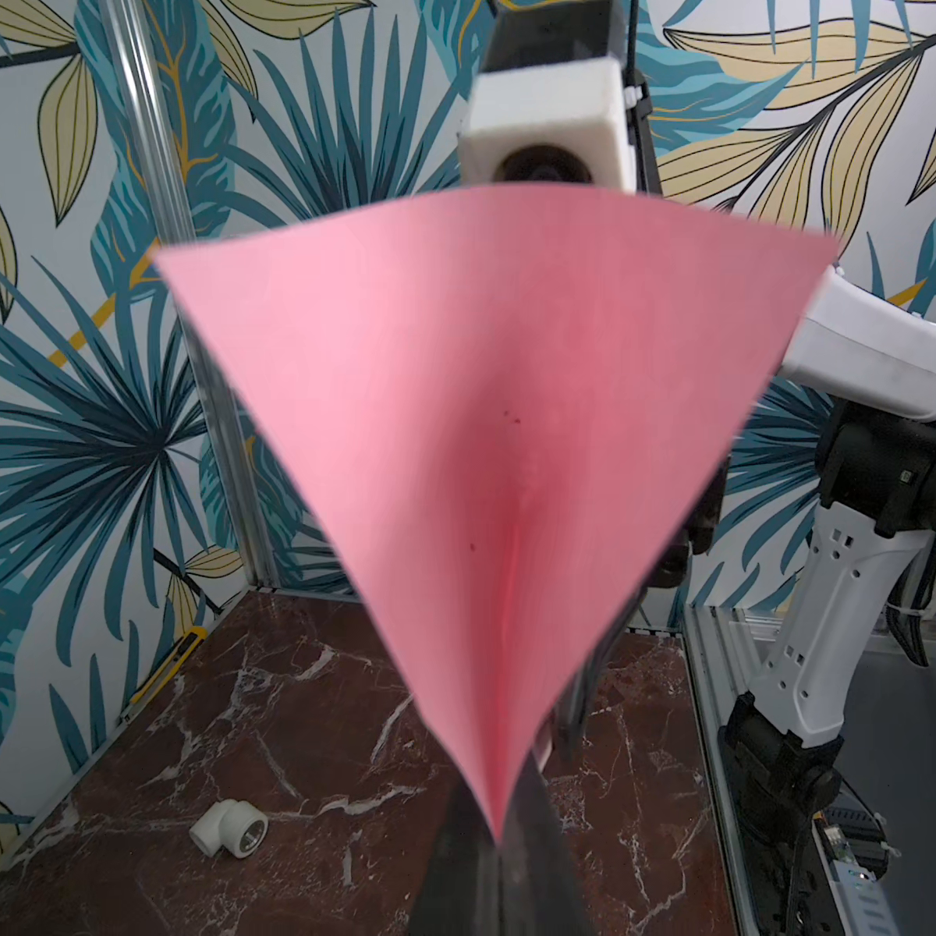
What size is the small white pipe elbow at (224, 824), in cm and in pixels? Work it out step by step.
Real span ≈ 6.2 cm
Opposite edges: (208, 809), (254, 852)
Span in pixels = √((254 - 208)² + (852 - 809)²) = 63 px
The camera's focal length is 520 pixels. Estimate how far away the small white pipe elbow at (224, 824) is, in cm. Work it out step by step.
Distance from the camera = focal length · real span / span in pixels = 520 · 6.2 / 63 = 51.2 cm
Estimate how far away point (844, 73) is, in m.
0.54
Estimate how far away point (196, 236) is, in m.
0.74
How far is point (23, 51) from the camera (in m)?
0.55
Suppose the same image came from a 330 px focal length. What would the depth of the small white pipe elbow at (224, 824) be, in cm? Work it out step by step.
Distance from the camera = focal length · real span / span in pixels = 330 · 6.2 / 63 = 32.5 cm
